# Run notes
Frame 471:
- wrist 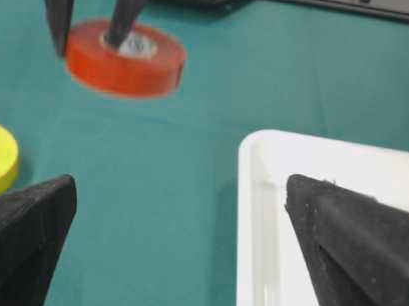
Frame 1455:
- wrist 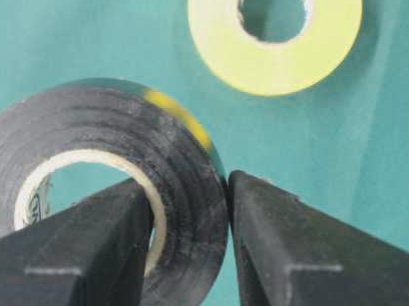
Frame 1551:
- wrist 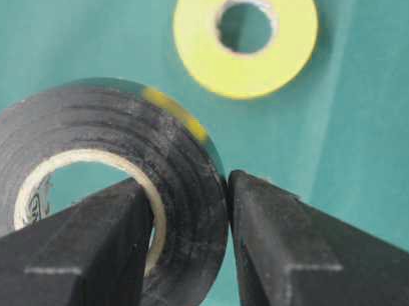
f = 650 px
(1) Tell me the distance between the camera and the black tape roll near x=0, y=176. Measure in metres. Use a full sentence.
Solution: From where the picture was taken, the black tape roll near x=0, y=176 is about 0.143 m away.
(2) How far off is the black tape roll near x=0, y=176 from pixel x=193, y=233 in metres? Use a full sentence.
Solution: The real-world distance between pixel x=193, y=233 and the black tape roll near x=0, y=176 is approximately 0.045 m.
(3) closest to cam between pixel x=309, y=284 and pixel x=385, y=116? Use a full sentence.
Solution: Between pixel x=309, y=284 and pixel x=385, y=116, the one more in the foreground is pixel x=309, y=284.
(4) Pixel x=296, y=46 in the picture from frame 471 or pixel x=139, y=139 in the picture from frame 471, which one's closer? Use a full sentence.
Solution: For pixel x=139, y=139 in the picture from frame 471 versus pixel x=296, y=46 in the picture from frame 471, closer to the camera is pixel x=139, y=139 in the picture from frame 471.
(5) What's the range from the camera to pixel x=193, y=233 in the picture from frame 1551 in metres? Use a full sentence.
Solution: Pixel x=193, y=233 in the picture from frame 1551 has a depth from the camera of 0.147 m.
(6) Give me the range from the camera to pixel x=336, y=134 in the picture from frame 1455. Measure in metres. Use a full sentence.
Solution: Looking through the camera, pixel x=336, y=134 in the picture from frame 1455 is about 0.289 m away.
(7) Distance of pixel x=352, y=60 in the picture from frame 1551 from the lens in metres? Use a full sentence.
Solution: Pixel x=352, y=60 in the picture from frame 1551 sits 0.343 m from the camera.
